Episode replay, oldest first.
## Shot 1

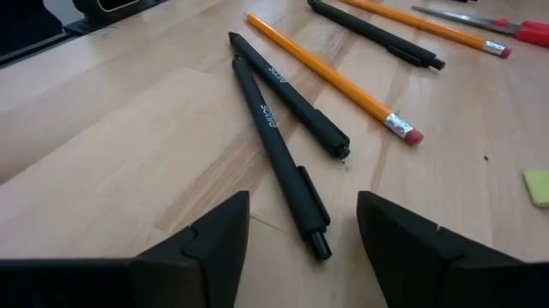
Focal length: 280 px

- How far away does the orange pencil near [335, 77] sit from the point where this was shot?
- Around 0.174 meters.
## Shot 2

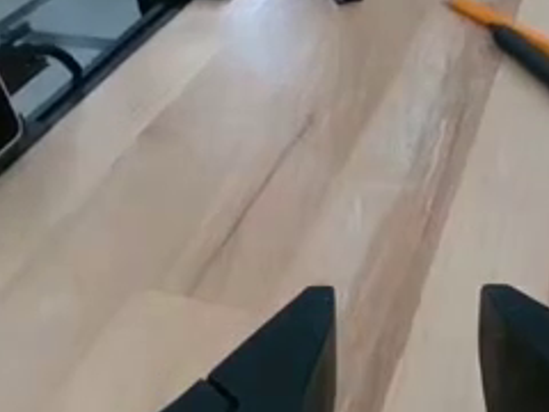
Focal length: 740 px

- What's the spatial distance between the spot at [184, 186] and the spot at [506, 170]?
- About 0.124 meters, straight-line.
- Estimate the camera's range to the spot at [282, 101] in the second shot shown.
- It's roughly 0.333 meters from the lens.
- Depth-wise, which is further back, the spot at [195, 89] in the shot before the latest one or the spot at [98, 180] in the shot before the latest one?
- Farther: the spot at [195, 89] in the shot before the latest one
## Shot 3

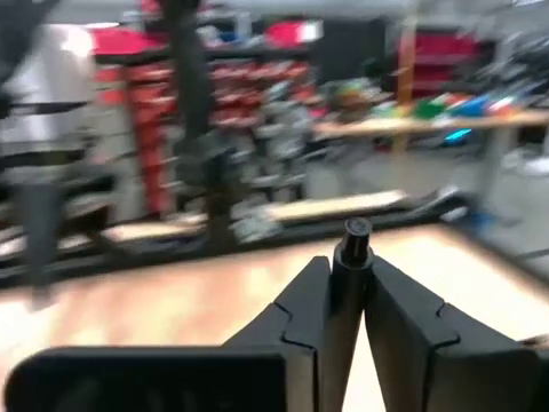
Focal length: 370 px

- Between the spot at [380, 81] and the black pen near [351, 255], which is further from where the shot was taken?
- That's the spot at [380, 81].
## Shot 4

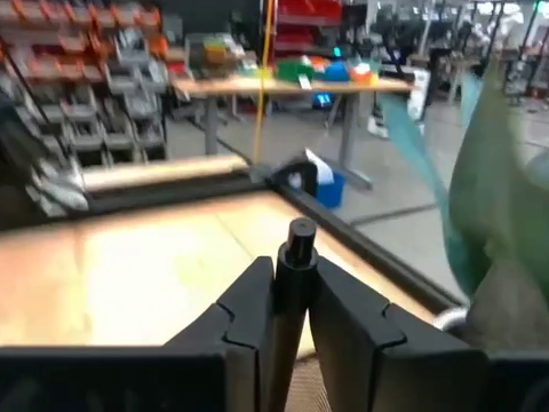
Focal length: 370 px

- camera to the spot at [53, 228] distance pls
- Depth: 0.443 meters.
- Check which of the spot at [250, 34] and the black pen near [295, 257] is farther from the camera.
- The spot at [250, 34].
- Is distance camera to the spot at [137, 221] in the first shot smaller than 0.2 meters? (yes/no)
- yes
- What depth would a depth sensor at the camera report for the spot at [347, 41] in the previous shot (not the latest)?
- The camera is 3.875 meters from the spot at [347, 41] in the previous shot (not the latest).
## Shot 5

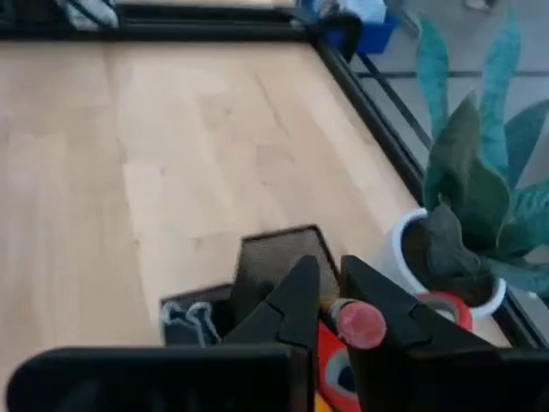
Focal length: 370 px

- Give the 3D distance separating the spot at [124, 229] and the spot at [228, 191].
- 0.101 meters or so.
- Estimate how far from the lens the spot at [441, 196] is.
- About 0.217 meters from the camera.
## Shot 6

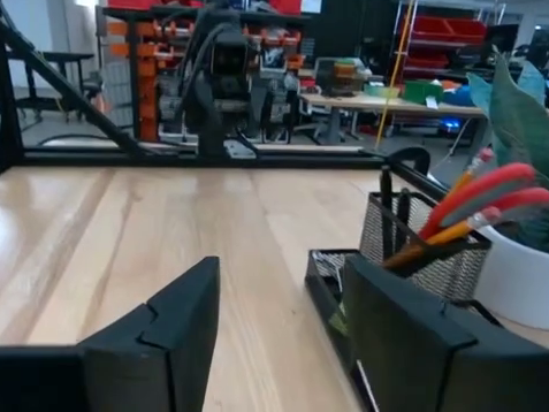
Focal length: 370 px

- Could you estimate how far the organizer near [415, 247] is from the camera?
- Roughly 0.284 meters from the viewpoint.
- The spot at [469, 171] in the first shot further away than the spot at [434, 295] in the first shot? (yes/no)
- yes
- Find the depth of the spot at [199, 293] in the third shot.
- Roughly 0.465 meters.
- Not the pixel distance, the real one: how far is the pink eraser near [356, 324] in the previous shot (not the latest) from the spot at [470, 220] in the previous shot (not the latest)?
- About 0.171 meters, straight-line.
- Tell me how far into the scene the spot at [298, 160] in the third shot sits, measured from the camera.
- That's 2.198 meters.
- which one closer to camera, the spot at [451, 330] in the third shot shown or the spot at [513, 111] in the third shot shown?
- Pretty sure it's the spot at [451, 330] in the third shot shown.
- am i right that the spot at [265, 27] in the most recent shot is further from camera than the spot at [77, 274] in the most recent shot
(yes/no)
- yes
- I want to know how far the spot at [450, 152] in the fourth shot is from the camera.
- Estimated at 3.687 meters.
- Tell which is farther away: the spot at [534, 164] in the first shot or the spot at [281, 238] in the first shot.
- My answer is the spot at [534, 164] in the first shot.
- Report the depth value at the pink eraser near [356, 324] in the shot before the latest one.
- 0.065 meters from the camera.
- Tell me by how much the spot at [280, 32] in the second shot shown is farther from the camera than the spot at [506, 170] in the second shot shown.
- By about 0.113 meters.
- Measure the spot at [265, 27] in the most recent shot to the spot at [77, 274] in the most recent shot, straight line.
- Around 2.024 meters.
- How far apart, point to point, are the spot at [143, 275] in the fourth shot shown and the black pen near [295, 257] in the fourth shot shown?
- approx 0.322 meters
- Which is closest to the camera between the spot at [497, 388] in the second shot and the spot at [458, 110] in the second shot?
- The spot at [497, 388] in the second shot sits closer.
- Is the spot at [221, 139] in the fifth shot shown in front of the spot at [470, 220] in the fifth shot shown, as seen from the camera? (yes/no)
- no
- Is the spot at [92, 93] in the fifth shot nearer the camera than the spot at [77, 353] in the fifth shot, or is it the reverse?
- The spot at [77, 353] in the fifth shot, it seems.
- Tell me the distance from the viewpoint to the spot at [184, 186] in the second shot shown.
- The depth is 0.293 meters.
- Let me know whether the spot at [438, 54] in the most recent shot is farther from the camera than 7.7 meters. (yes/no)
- no
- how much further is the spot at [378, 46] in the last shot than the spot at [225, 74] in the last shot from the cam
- It's 3.818 meters farther away.
